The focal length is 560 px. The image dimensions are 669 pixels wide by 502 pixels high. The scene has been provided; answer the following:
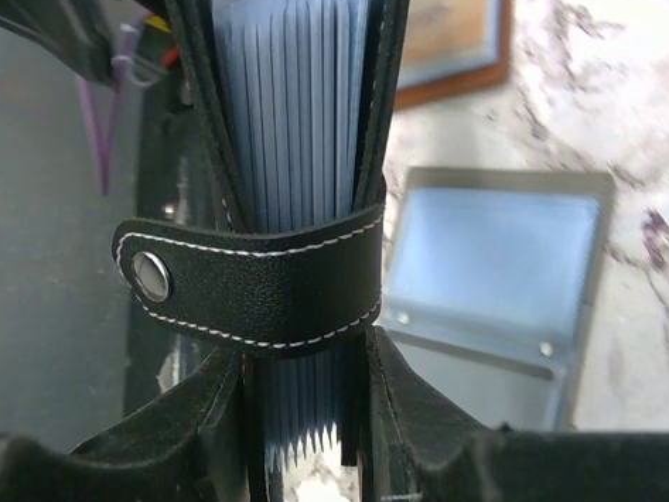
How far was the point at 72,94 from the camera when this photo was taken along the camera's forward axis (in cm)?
59.0

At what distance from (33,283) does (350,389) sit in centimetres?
52.2

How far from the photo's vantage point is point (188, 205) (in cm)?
41.9

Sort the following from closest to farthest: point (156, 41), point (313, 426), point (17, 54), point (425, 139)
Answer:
point (313, 426) → point (425, 139) → point (156, 41) → point (17, 54)

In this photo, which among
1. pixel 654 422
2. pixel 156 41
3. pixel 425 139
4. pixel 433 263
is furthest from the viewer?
pixel 156 41

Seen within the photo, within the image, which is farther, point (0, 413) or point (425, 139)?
point (0, 413)

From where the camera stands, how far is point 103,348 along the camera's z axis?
17.34 inches

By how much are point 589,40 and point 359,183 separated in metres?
0.229

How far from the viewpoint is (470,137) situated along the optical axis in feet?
0.955

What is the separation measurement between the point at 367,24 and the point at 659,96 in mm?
210

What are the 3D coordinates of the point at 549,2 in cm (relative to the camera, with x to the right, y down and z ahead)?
(11.0, -12.7, 28.3)

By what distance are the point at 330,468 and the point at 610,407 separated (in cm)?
14.4

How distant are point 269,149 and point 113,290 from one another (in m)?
0.404

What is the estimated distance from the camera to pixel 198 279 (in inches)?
3.68

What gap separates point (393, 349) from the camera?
0.405 ft

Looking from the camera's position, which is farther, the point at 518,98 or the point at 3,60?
the point at 3,60

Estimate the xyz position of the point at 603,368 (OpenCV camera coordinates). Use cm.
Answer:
(11.1, 4.9, 22.6)

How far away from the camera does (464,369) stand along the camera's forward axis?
0.251m

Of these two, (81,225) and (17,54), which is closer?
(81,225)

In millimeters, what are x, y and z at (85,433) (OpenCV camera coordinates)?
(-194, 142, 426)

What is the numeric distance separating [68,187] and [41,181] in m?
0.063

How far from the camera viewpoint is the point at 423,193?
0.289 metres

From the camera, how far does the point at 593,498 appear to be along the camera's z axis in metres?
0.031
